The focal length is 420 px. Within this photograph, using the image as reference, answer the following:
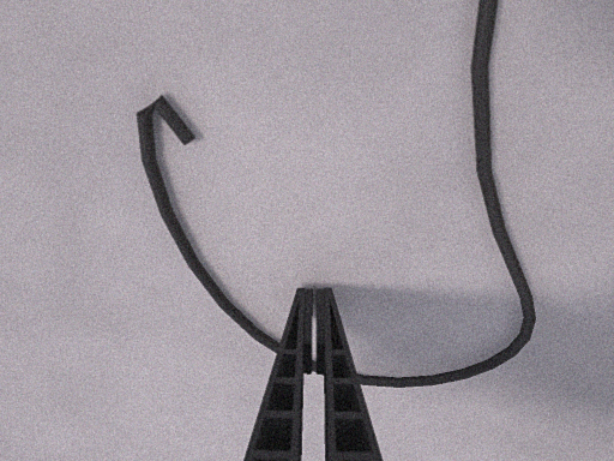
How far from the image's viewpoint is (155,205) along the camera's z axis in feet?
0.393

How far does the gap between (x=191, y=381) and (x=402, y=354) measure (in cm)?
8.4

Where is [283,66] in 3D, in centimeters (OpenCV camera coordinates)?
(-0.5, -3.7, 9.6)

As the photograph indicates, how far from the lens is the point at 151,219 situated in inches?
4.82

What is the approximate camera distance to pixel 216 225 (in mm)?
123

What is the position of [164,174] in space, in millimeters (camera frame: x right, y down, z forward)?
(-38, -15, 114)

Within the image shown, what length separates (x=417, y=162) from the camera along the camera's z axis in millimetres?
109

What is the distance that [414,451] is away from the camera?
0.195 m

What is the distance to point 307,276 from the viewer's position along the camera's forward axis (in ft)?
0.438

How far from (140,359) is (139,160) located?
3.40 inches

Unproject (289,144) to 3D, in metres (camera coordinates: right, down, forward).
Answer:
(-0.004, -0.022, 0.107)

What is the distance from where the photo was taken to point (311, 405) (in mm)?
175

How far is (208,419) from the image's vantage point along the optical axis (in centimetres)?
18.5

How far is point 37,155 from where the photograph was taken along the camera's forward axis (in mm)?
111

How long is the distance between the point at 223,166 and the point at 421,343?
0.308ft
